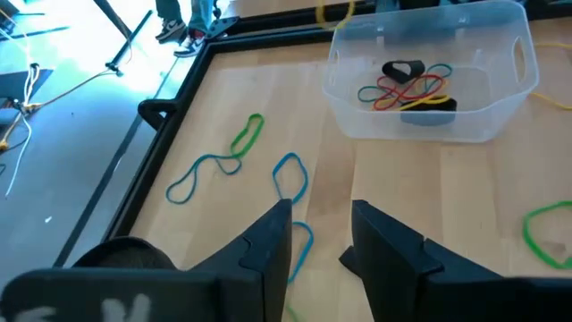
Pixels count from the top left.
> Find the distance between the spot at (506, 216) and the camera. [metres] Number only.
0.272
> Find the distance between the spot at (351, 28) and the camera. [metres] Number only.
0.376
> Find the distance between the spot at (524, 210) and the camera. [metres] Number only.
0.270
> Find the distance between the spot at (105, 104) and the camera. [metres] Number only.
2.178
> Find the distance between the spot at (418, 159) and the camera. [metres] Number only.
0.327
> Find the distance between the spot at (109, 150) and the camera. [metres] Number only.
1.865
> What distance is the spot at (209, 147) from the camera at? [metres] Number only.
0.429
